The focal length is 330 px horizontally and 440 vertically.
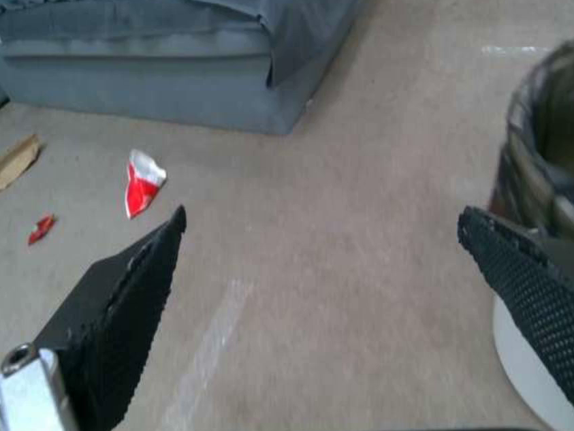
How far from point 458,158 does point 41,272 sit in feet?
3.099

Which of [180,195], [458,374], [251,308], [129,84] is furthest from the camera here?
[129,84]

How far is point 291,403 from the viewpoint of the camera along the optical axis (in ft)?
1.527

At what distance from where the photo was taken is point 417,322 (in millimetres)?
493

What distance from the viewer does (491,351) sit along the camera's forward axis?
17.58 inches

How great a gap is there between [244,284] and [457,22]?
90.7 cm

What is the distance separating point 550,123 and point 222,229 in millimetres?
561

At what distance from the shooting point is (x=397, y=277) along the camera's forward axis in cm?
54.5

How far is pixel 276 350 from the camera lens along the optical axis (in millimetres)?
518

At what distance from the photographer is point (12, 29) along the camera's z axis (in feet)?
3.789

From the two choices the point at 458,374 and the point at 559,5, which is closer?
the point at 458,374

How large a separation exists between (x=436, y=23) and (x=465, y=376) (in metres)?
0.890

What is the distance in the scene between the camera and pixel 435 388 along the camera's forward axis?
1.424 feet

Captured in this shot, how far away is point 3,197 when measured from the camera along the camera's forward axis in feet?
3.357

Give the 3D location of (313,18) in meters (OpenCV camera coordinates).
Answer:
(0.062, -0.344, 0.770)

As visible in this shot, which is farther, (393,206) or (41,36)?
(41,36)

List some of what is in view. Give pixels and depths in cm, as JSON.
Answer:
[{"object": "red-and-white wrapper", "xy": [141, 182], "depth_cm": 83.5}]

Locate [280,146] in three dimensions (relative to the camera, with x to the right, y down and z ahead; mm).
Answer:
(-18, -129, 839)
